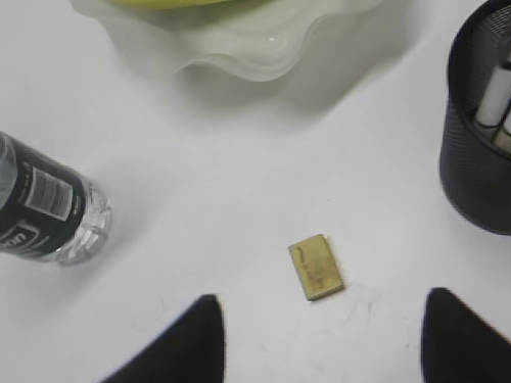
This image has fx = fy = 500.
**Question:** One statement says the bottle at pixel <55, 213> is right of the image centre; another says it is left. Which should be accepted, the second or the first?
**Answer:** the second

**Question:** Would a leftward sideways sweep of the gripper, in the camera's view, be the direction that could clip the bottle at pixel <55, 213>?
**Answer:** yes

